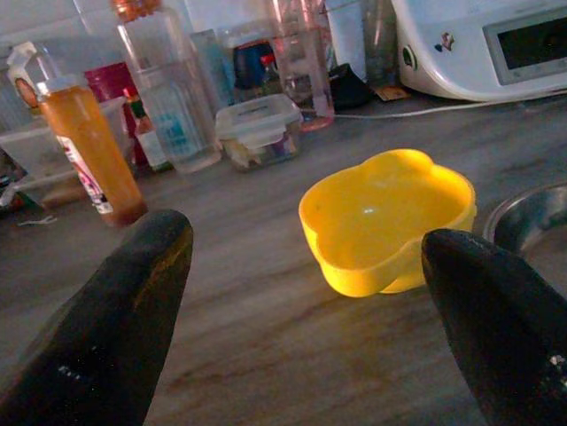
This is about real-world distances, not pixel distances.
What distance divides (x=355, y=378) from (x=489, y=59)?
420 millimetres

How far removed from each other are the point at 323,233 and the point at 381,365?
3.52 inches

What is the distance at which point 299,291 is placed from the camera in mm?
241

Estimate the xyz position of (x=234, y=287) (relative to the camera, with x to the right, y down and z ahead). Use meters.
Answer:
(-0.037, 0.055, 0.260)

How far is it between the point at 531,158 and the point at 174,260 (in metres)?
0.345

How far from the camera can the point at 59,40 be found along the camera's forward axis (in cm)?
60.0

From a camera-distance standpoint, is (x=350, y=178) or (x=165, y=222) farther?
(x=350, y=178)

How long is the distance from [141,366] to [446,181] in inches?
8.22

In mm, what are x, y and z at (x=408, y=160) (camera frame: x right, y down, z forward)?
(89, -37, 258)

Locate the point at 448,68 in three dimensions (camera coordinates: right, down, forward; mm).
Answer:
(198, -172, 434)

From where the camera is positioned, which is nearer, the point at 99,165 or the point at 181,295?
the point at 181,295

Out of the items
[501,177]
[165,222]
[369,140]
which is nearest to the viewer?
[165,222]

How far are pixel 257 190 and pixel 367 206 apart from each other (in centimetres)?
16.5

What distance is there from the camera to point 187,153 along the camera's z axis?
1.665 feet

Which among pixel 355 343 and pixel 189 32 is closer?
pixel 355 343

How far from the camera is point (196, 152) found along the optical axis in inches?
20.12

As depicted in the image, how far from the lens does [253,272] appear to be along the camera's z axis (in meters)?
0.270

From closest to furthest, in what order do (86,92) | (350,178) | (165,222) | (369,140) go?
(165,222), (350,178), (86,92), (369,140)

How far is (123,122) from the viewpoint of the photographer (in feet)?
1.644

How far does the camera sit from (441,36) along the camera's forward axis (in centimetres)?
44.2

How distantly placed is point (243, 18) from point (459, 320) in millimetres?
628

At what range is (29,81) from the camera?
0.528 metres

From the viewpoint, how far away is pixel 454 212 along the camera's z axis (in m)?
0.216
